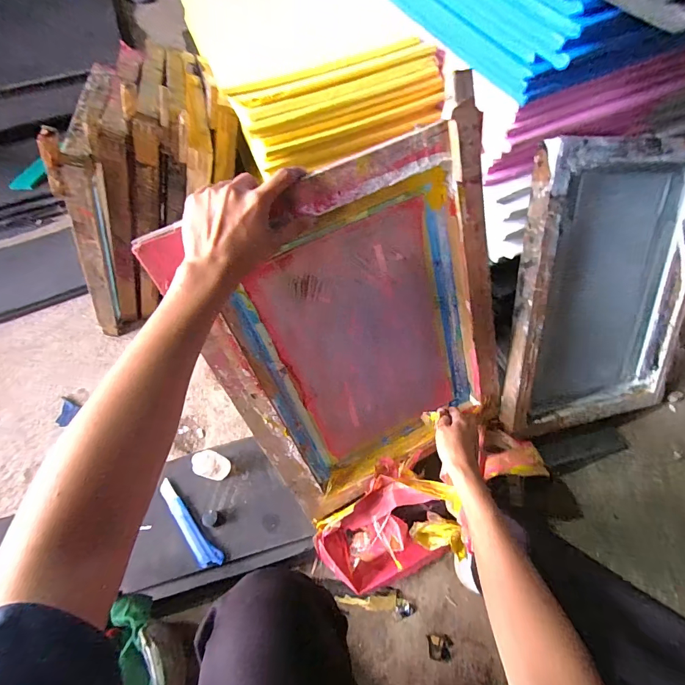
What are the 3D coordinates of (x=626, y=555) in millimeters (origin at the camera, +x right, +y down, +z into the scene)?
(462, 347, 587)

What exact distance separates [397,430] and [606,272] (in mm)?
437

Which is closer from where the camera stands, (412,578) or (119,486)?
(119,486)

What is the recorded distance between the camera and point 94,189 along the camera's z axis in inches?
24.82

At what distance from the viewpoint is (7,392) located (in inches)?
32.27

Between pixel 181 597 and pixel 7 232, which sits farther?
pixel 7 232

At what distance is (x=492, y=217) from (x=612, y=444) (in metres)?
0.473

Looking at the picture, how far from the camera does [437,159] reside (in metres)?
0.389

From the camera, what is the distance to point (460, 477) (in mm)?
424

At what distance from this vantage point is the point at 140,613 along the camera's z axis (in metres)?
0.471

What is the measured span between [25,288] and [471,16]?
1.193 m

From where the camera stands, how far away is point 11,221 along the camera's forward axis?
1.102 m

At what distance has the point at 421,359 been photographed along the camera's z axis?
55.8 centimetres

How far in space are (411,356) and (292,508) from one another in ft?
1.055

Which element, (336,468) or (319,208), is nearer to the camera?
(319,208)

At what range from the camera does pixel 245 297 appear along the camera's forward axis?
1.327 ft

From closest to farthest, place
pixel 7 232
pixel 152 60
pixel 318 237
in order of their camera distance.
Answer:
pixel 318 237
pixel 152 60
pixel 7 232

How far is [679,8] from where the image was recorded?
0.256 meters

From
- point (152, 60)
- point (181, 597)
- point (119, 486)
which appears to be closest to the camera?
point (119, 486)

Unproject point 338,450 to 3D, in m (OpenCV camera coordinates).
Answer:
(-0.006, 0.167, 0.559)

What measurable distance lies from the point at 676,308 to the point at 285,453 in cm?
70.3

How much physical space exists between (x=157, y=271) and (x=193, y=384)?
0.511 m

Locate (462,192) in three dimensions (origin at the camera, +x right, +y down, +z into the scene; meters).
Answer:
(0.139, -0.174, 0.419)
